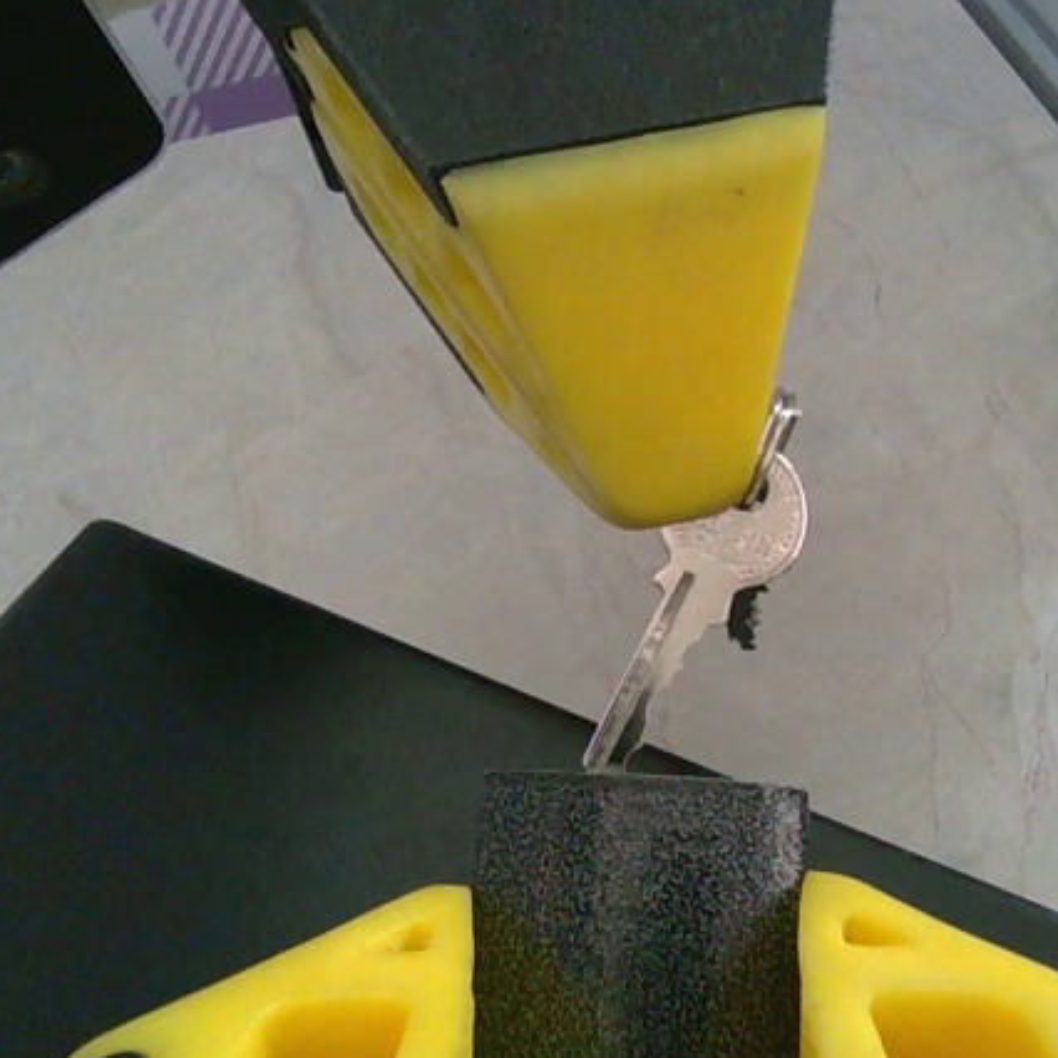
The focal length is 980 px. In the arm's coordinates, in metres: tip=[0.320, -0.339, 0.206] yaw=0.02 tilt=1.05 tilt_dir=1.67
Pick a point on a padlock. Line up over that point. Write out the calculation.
Padlock: pixel (639, 935)
Spot straight below the gripper: (637, 945)
Gap right in the image ≈ 0.001 m
Gap up in the image ≈ -0.001 m
Image right, in the arm's axes = (cos(yaw), sin(yaw)) = (cos(0.02), sin(0.02)) = (1.000, 0.020)
Image up, in the arm's axes = (-sin(yaw), cos(yaw)) = (-0.020, 1.000)
Move = gap right · image right + gap up · image up = 0.001 · (1.000, 0.020) + (-0.001) · (-0.020, 1.000) = (0.001, -0.001) m
Goal = tip + move = (0.320, -0.339) + (0.001, -0.001) = (0.321, -0.340) m
Distance to move = √(0.001² + (-0.001)²) = 0.001 m
Lined up to begin with (within 0.02 m)? 0.001 < 0.02, so yes
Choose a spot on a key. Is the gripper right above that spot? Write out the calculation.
Key: pixel (691, 612)
Spot straight below the gripper: (637, 945)
Gap right in the image ≈ 0.007 m
Gap up in the image ≈ 0.031 m
Image right, in the arm's axes = (cos(yaw), sin(yaw)) = (cos(0.02), sin(0.02)) = (1.000, 0.020)
Image up, in the arm's axes = (-sin(yaw), cos(yaw)) = (-0.020, 1.000)
Move = gap right · image right + gap up · image up = 0.007 · (1.000, 0.020) + 0.031 · (-0.020, 1.000) = (0.006, 0.031) m
Goal = tip + move = (0.320, -0.339) + (0.006, 0.031) = (0.326, -0.308) m
Distance to move = √(0.006² + 0.031²) = 0.032 m
Lined up (within 0.02 m)? 0.032 ≥ 0.02, so no
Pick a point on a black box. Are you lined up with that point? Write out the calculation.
Black box: pixel (147, 771)
Spot straight below the gripper: (637, 945)
Gap right in the image ≈ -0.063 m
Gap up in the image ≈ 0.026 m
Image right, in the arm's axes = (cos(yaw), sin(yaw)) = (cos(0.02), sin(0.02)) = (1.000, 0.020)
Image up, in the arm's axes = (-sin(yaw), cos(yaw)) = (-0.020, 1.000)
Move = gap right · image right + gap up · image up = -0.063 · (1.000, 0.020) + 0.026 · (-0.020, 1.000) = (-0.064, 0.025) m
Goal = tip + move = (0.320, -0.339) + (-0.064, 0.025) = (0.256, -0.314) m
Distance to move = √((-0.064)² + 0.025²) = 0.069 m
Lined up (within 0.02 m)? 0.069 ≥ 0.02, so no
